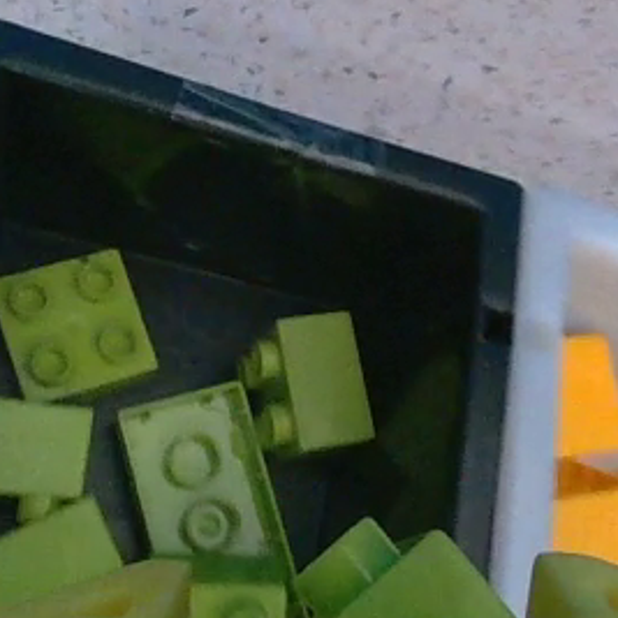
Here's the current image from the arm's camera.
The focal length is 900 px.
To head to the black container near (248, 214), should the lime green lego near (68, 313) move down or up in the image?
Up.
Considering only width, is the lime green lego near (68, 313) narrow enough to pass between fingers opened to 19 mm?
No.
The lime green lego near (68, 313) doesn't move. Which way, right or left, does the black container near (248, 214) need to travel in the image to reach it?
Left.
